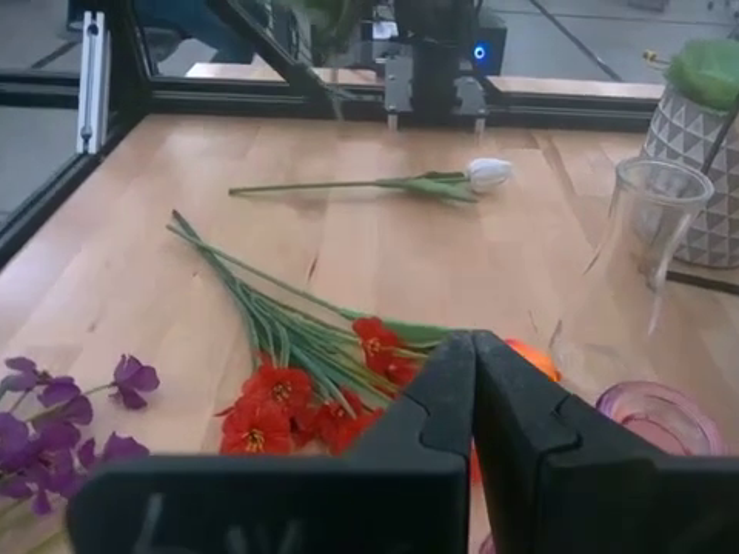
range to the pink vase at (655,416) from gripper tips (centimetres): 6
